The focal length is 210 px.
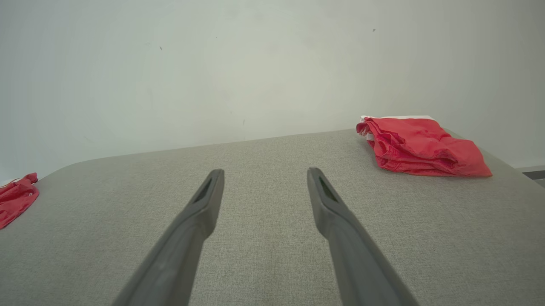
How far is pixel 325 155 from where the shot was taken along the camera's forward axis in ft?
1.254

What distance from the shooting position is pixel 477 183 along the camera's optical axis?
0.918 feet

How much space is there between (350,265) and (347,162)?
1.004ft

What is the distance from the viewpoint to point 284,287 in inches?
7.89

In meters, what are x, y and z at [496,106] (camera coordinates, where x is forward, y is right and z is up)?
(0.584, 0.662, 0.132)

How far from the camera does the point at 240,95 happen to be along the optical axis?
616 millimetres

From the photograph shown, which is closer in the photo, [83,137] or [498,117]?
[498,117]

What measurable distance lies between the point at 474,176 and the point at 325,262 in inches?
10.31

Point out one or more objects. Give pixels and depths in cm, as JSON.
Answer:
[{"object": "folded garment", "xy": [419, 146], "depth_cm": 28.4}]

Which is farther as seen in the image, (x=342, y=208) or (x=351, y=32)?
(x=351, y=32)

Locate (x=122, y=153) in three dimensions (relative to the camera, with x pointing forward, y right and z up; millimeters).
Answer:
(741, -538, -7)

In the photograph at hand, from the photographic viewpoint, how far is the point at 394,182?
11.67 inches

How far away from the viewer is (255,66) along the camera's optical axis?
575mm

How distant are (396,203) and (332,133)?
9.79 inches

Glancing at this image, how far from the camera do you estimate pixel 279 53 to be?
557 millimetres

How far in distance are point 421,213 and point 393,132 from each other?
117 mm

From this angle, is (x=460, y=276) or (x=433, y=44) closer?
(x=460, y=276)

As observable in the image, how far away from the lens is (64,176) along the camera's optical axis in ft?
1.651
